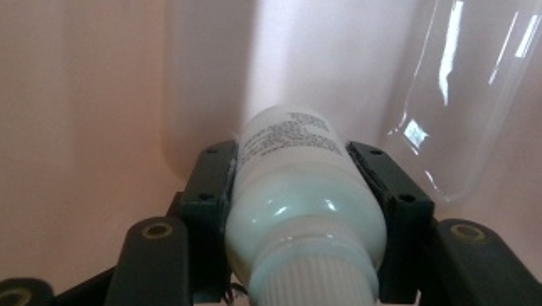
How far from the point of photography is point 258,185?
7.6 centimetres

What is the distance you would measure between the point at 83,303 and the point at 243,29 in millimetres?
110

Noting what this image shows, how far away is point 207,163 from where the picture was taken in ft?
0.31

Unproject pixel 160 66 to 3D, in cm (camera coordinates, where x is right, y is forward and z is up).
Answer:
(-4.5, 14.6, 3.5)

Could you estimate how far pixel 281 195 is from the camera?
2.86 inches

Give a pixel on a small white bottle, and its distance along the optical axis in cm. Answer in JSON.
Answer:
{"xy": [293, 207], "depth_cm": 7.2}

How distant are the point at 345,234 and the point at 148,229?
0.04m

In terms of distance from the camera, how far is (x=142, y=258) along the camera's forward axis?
2.52 inches

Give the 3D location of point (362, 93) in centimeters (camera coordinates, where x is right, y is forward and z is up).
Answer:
(3.7, 15.2, 2.4)

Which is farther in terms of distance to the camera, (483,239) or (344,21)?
(344,21)

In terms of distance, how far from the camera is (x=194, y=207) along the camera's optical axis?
77 millimetres

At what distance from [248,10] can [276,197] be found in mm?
92

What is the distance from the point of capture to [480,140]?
0.520 ft

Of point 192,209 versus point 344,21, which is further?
point 344,21

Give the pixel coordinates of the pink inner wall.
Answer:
(24,106)

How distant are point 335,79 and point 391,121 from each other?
0.03m

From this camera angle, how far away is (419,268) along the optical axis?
80mm

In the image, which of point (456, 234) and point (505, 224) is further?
point (505, 224)

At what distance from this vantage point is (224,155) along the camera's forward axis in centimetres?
9.9
